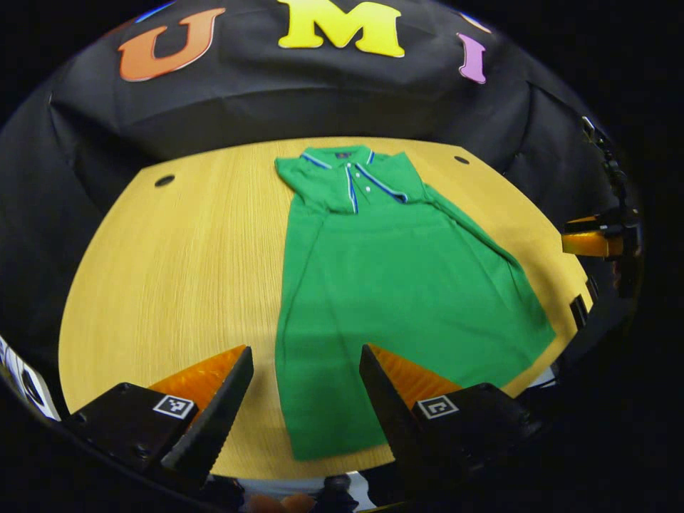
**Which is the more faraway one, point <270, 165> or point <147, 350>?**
point <270, 165>

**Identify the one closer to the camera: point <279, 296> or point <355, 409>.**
point <355, 409>

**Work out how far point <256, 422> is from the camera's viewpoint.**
~13.6 centimeters

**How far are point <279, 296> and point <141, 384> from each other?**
~19.5 centimeters

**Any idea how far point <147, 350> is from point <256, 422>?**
~14.4 centimeters

